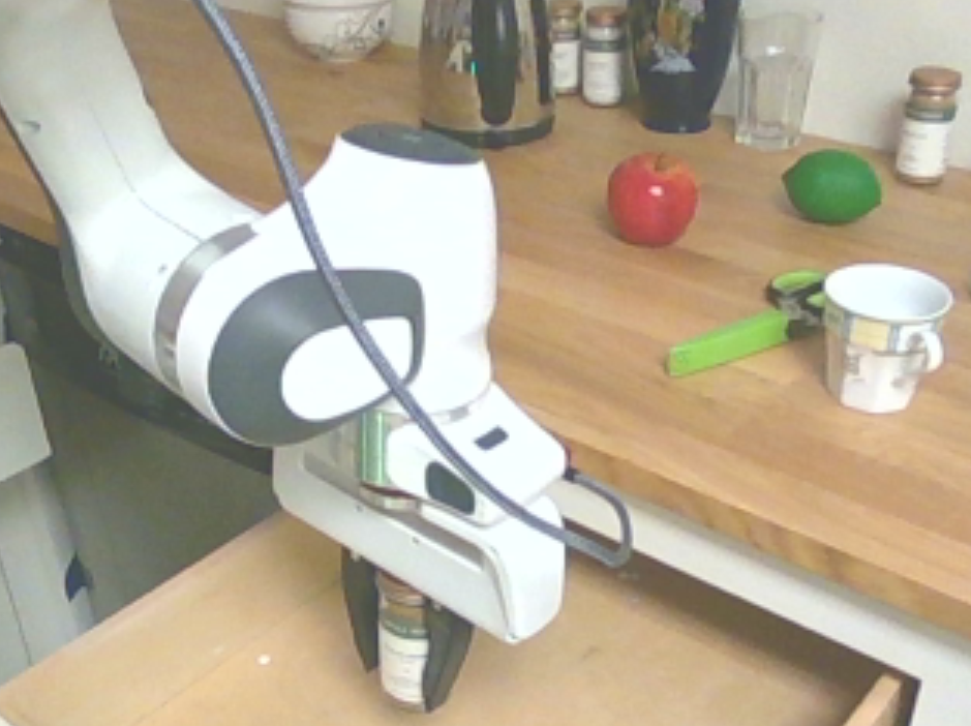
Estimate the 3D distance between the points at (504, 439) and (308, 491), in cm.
15.1
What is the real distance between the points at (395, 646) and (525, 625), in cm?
15.7
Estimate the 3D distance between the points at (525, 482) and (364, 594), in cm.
17.1
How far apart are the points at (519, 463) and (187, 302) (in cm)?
18.6
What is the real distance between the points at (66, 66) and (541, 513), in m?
0.31
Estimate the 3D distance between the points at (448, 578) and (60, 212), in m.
0.27
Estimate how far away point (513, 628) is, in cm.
63.3
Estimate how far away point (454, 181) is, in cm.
56.0
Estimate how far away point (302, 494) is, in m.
0.72
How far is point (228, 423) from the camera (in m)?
0.53
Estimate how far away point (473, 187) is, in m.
0.57
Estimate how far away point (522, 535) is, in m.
0.61
